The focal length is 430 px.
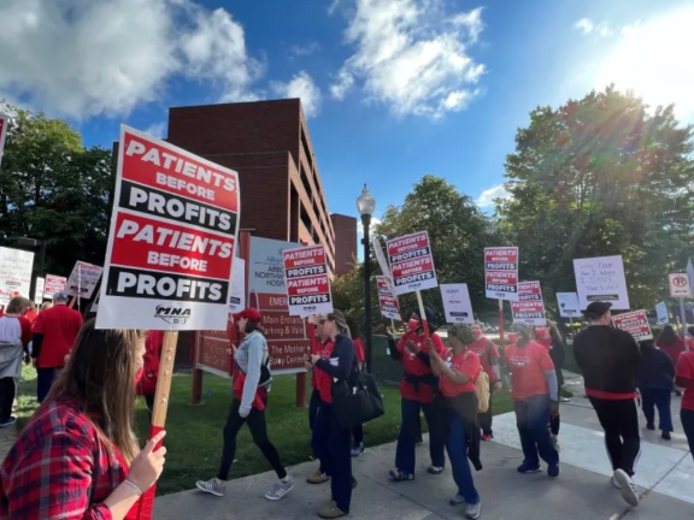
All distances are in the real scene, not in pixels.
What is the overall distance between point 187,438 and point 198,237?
5.13 meters

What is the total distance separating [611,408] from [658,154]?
28012mm

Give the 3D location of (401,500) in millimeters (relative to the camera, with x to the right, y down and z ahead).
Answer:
(576, 2621, 4792)

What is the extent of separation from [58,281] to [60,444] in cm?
1309

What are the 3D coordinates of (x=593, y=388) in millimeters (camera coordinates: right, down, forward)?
(2729, 1438, 5157)

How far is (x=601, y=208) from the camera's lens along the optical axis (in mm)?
25206

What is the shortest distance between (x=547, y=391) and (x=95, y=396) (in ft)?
18.5

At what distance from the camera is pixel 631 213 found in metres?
25.3

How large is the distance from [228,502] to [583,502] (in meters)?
3.85

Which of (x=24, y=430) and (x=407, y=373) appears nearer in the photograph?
(x=24, y=430)

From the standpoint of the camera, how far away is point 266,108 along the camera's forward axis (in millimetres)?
27670

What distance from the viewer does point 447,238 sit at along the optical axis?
77.4 feet

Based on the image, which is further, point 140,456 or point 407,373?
point 407,373

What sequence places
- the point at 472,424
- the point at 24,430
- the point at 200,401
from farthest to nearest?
the point at 200,401 → the point at 472,424 → the point at 24,430

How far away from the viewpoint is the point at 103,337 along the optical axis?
1.65 meters

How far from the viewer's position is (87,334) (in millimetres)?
1664

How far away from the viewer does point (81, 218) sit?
2502 centimetres

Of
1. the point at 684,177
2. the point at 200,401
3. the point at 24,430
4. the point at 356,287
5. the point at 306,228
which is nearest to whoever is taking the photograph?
the point at 24,430

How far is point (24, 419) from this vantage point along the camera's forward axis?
711 cm

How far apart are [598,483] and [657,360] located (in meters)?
3.65

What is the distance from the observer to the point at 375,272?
2468 centimetres

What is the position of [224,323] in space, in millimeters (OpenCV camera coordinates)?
(-722, 370, 2464)
